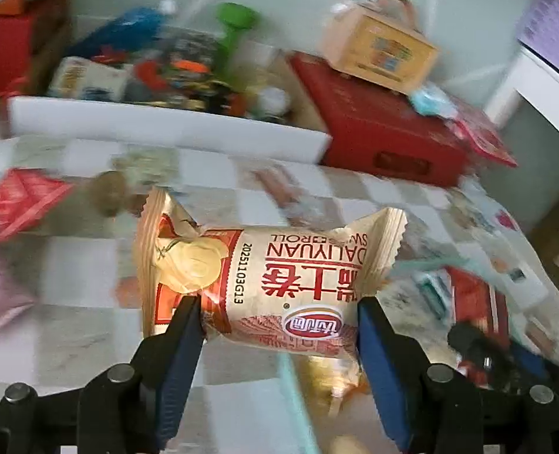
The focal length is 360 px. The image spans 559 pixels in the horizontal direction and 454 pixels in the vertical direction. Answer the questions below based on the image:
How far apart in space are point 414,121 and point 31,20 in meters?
0.669

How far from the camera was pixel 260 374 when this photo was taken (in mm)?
263

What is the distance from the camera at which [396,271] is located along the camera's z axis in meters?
0.370

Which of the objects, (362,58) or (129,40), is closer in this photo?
(129,40)

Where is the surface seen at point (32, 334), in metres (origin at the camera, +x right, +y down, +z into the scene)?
(-0.179, 0.080, 0.209)

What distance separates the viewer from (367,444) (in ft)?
0.801

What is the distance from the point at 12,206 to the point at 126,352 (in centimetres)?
14.3

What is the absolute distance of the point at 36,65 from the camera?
0.368 metres

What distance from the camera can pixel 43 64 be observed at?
391 millimetres

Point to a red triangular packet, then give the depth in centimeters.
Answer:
(23, 200), 22.6 centimeters

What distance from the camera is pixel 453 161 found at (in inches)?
25.60

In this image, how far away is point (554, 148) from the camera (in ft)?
3.670

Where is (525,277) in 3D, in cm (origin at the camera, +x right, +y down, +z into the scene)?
(36.8, 7.9, 44.8)

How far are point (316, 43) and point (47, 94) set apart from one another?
1.701 feet

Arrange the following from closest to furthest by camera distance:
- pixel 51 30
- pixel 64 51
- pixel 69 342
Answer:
pixel 69 342 → pixel 51 30 → pixel 64 51

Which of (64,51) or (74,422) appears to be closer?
(74,422)

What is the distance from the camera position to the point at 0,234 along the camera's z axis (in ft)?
0.708

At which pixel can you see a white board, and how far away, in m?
(161,121), 0.386 m

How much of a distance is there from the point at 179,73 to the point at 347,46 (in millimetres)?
303
